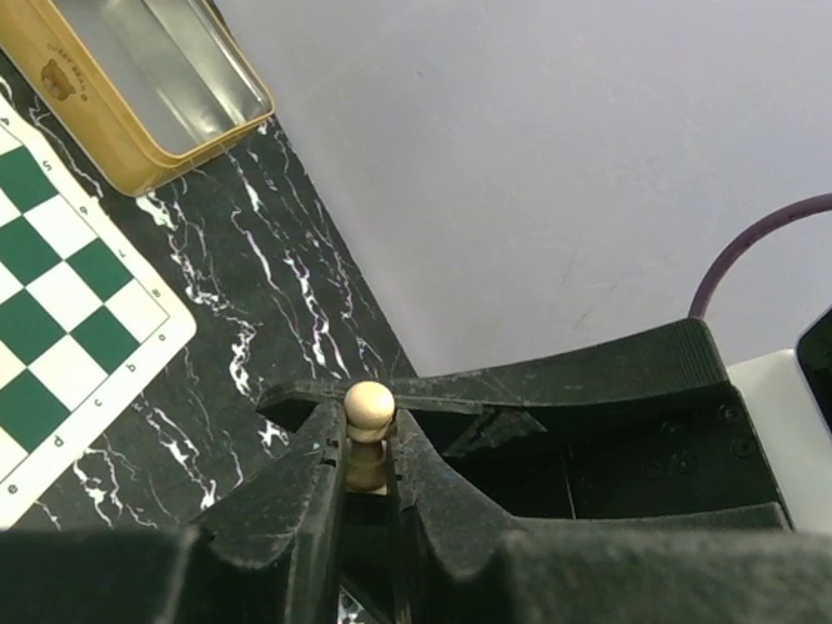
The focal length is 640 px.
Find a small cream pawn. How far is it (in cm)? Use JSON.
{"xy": [370, 401], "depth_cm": 14.1}
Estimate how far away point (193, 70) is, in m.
0.588
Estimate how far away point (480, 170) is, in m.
0.651
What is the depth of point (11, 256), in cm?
38.8
